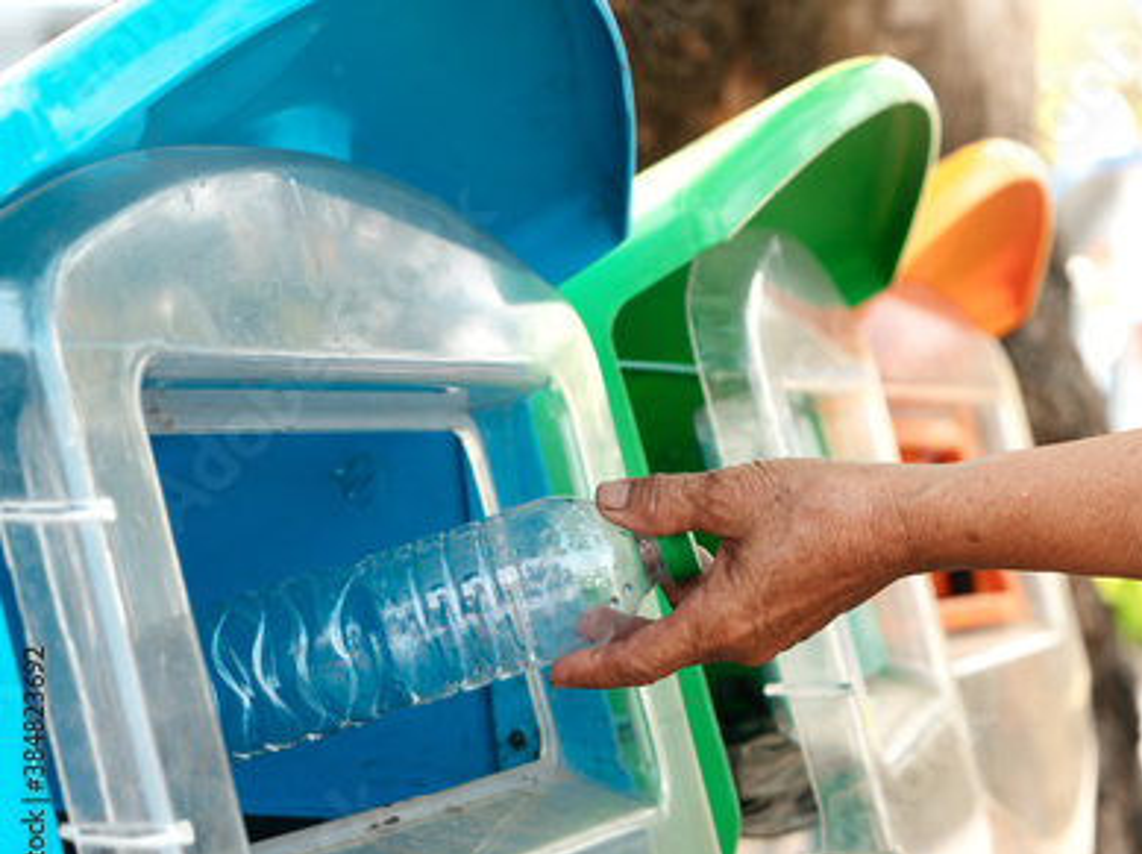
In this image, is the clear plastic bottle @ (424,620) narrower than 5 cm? no
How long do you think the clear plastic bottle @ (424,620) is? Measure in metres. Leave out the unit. 0.200
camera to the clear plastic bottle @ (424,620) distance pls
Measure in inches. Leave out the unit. 35.7
